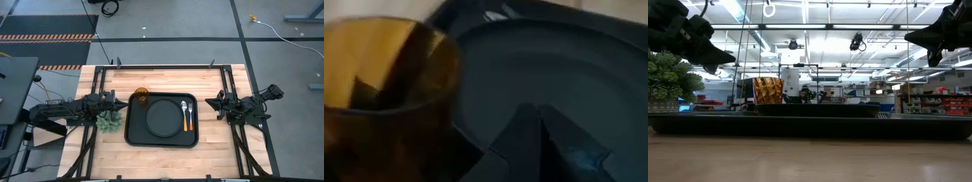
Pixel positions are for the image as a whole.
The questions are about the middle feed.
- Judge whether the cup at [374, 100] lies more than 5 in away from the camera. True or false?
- True.
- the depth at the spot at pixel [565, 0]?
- ~61.9 cm.
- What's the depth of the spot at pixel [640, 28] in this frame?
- ~51.0 cm.
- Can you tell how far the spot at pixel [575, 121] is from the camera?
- ~34.6 cm.
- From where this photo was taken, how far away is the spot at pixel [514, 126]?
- ~8.9 cm.
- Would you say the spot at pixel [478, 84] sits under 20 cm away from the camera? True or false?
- False.
